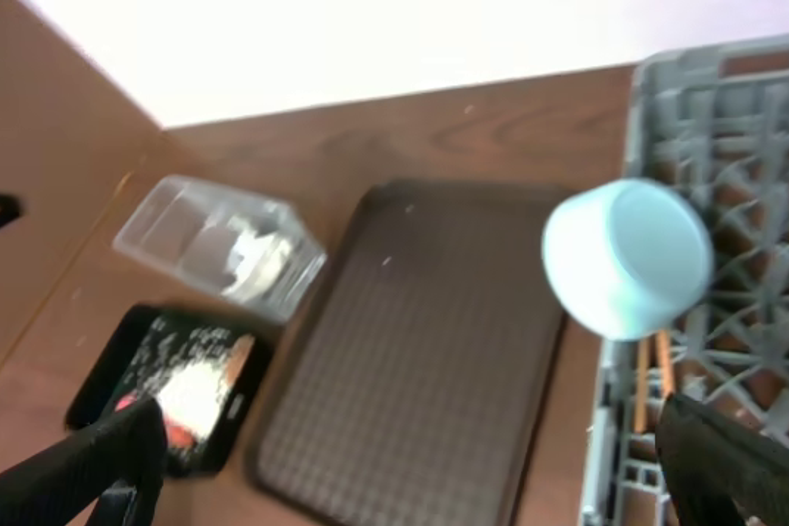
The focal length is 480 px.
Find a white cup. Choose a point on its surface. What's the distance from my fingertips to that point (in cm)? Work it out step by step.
Where the fingertips would meet: pixel (413, 438), depth: about 9.5 cm
White cup: pixel (627, 242), depth: about 31.1 cm
Forward = object depth - fingertip depth = 31.1 - 9.5 = 21.6 cm
Right of the fingertips: about 13.9 cm
Down from the fingertips: about -4.8 cm
Distance = sqrt(forward^2 + right^2 + down^2) = sqrt(21.6^2 + 13.9^2 + (-4.8)^2) = 26.1 cm
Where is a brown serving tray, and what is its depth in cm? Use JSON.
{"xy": [387, 450], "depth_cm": 46.8}
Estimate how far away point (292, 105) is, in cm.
86.7
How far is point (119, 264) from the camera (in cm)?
84.6
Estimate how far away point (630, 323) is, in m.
0.319
